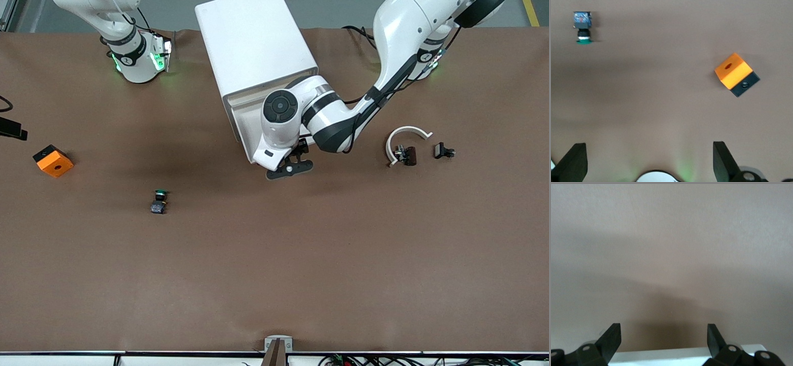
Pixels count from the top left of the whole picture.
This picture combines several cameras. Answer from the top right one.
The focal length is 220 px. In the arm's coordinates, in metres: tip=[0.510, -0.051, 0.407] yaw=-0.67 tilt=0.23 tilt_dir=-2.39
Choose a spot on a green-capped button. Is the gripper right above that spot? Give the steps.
Green-capped button: at (584, 28)
Going straight down, the gripper lands at: (663, 35)
Offset right in the image ≈ -0.195 m
Offset up in the image ≈ 0.024 m
Image right, in the arm's axes = (cos(yaw), sin(yaw)) = (cos(-0.67), sin(-0.67)) = (0.784, -0.621)
Image up, in the arm's axes = (-sin(yaw), cos(yaw)) = (0.621, 0.784)
Move = offset right × image right + offset up × image up = -0.195 × (0.784, -0.621) + 0.024 × (0.621, 0.784) = (-0.138, 0.140) m
Goal = tip + move = (0.510, -0.051) + (-0.138, 0.140) = (0.372, 0.089) m
Length of the move = √((-0.138)² + 0.140²) = 0.197 m
Lined up (within 0.02 m)? 0.197 ≥ 0.02, so no
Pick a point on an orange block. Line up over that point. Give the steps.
Orange block: at (736, 75)
Going straight down, the gripper lands at: (663, 35)
Offset right in the image ≈ 0.175 m
Offset up in the image ≈ -0.079 m
Image right, in the arm's axes = (cos(yaw), sin(yaw)) = (cos(-0.67), sin(-0.67)) = (0.784, -0.621)
Image up, in the arm's axes = (-sin(yaw), cos(yaw)) = (0.621, 0.784)
Move = offset right × image right + offset up × image up = 0.175 × (0.784, -0.621) + (-0.079) × (0.621, 0.784) = (0.088, -0.171) m
Goal = tip + move = (0.510, -0.051) + (0.088, -0.171) = (0.598, -0.222) m
Length of the move = √(0.088² + (-0.171)²) = 0.192 m
Lined up to begin with (within 0.02 m)? 0.192 ≥ 0.02, so no
